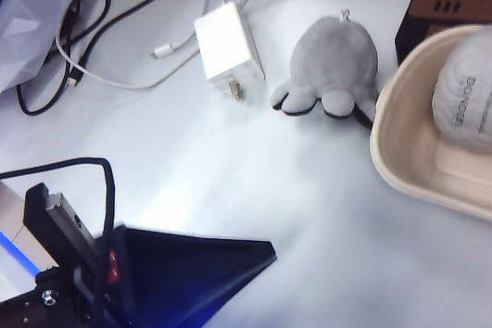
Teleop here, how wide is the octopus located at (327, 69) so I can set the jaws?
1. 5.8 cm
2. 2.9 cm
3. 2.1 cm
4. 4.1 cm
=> 1.
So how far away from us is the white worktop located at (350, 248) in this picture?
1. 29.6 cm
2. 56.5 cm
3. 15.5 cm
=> 1.
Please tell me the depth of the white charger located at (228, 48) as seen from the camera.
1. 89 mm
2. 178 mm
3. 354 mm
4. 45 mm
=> 3.
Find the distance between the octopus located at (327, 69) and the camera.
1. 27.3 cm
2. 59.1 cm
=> 1.
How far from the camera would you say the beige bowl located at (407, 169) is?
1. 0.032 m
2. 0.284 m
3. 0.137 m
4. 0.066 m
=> 2.
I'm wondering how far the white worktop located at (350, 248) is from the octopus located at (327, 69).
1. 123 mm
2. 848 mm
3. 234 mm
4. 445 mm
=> 1.
